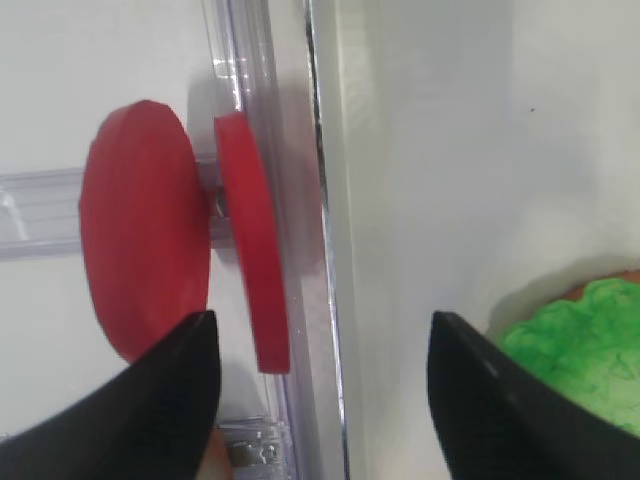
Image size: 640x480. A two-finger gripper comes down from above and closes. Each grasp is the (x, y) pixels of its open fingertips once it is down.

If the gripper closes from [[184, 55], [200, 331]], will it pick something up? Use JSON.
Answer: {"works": false, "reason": "slips"}

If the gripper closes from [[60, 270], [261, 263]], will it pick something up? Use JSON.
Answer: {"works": true}

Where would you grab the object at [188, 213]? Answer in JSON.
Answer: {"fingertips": [[128, 65], [167, 338]]}

